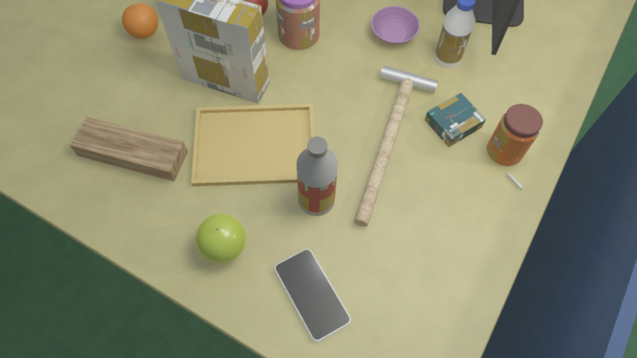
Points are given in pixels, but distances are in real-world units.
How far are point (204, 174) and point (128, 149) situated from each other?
13.8 centimetres

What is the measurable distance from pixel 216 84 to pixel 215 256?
362 mm

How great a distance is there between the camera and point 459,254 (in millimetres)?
917

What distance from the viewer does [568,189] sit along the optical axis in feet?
4.73

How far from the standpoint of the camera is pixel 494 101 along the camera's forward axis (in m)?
1.06

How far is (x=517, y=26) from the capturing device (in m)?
1.15

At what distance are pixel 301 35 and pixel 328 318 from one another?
0.55 m

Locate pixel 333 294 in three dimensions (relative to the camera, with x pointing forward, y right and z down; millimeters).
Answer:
(875, 24, 185)

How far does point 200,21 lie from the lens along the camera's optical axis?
0.90m

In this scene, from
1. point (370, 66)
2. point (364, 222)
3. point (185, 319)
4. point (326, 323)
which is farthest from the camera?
point (185, 319)

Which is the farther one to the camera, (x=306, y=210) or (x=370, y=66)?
(x=370, y=66)

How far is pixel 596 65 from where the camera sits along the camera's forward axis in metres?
1.11

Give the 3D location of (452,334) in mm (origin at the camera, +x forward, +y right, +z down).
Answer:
(856, 210, 244)

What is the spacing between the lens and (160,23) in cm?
114.7

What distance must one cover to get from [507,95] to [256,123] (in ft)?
1.62

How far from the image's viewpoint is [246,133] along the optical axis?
102.0cm

